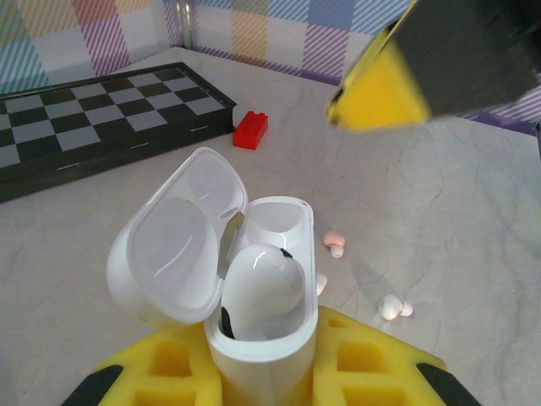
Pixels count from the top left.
Which way should the lid slide to reach the nearer side edge of the photo, right or left?
=> Left
A horizontal line sweeps up the photo from the bottom edge. Which of the lid or the red block at (250, 129) does it touch first?
=> The lid
Does a band rising from the image's bottom edge touch the red block at (250, 129) before it touches the lid?
=> No
Cutting a taut straight cable from the camera to each object, which object, the red block at (250, 129) or the lid, gets the longer cable?
=> The red block
